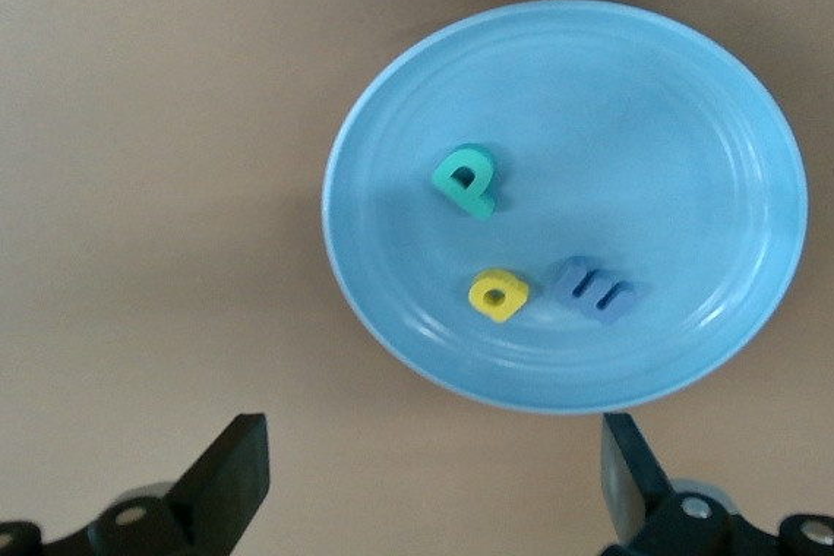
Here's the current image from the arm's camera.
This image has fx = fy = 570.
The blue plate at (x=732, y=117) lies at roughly 0.216 m from the camera.
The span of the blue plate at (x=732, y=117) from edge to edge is 0.193 m.
